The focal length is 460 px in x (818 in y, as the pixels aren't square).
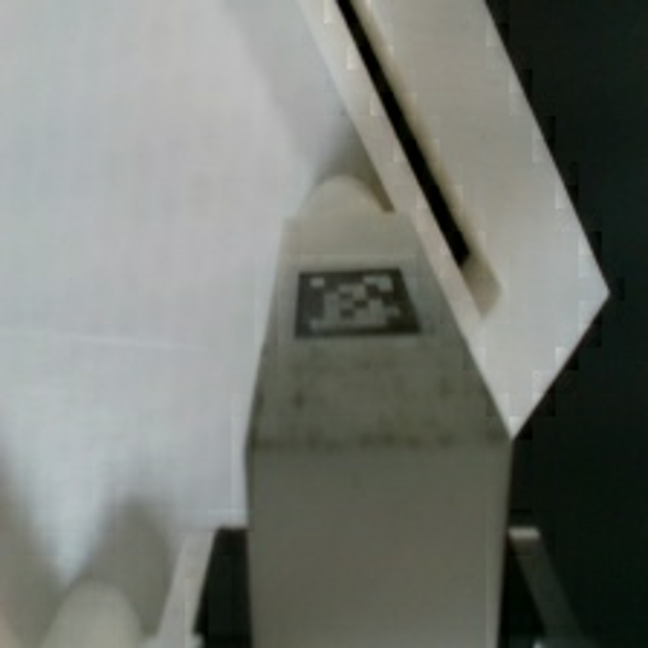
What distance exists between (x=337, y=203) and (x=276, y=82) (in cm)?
2.8

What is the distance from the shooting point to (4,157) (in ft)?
0.443

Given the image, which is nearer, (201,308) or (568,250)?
(568,250)

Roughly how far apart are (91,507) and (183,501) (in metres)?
0.031

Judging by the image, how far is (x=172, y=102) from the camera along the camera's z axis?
0.133 metres

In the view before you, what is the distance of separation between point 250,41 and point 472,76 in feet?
0.202

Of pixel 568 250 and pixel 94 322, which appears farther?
pixel 94 322

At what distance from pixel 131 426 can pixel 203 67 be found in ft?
0.223

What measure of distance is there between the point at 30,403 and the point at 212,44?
0.087 meters

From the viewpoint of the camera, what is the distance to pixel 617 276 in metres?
0.141

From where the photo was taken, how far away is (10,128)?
0.134 m

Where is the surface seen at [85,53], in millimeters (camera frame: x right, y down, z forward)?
(-69, -43, 131)

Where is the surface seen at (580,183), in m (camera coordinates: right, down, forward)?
(0.075, -0.023, 0.137)

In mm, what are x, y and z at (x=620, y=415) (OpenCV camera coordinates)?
(94, 17, 147)

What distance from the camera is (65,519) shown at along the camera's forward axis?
6.00 inches

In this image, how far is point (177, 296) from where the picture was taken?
0.141 metres

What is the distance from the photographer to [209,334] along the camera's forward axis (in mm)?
143

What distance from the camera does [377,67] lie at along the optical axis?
128mm

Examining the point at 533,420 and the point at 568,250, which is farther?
the point at 533,420

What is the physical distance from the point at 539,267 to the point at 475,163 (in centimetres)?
2.2

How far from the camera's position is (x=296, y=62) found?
0.430ft
